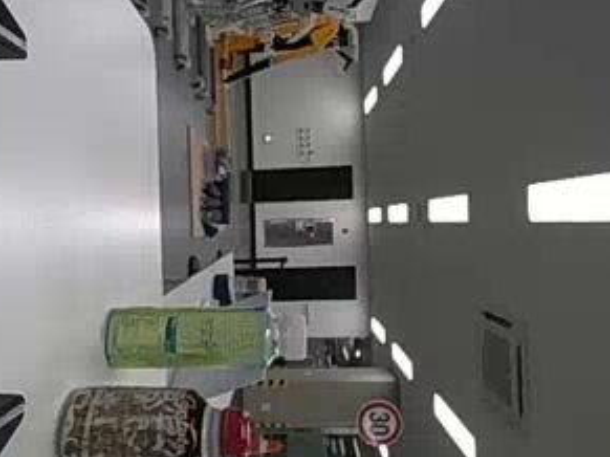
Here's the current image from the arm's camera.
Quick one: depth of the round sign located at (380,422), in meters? Maybe 4.644 meters.
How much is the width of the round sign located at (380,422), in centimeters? The round sign located at (380,422): about 44.7 centimeters.
